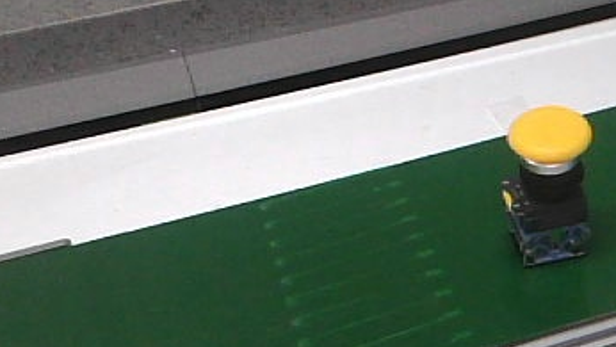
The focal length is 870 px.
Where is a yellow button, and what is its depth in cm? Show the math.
Location: (554, 132)
Edge pixels: (508, 134), (591, 134)
Size in the image = 591 - 508 = 83 px
Physical size ≈ 3.8 cm
Distance = focal length × physical size / size in the image = 870 × 3.8 / 83 = 39.8 cm
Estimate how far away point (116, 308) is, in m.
0.443
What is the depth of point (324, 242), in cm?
46.5
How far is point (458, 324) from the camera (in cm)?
41.6
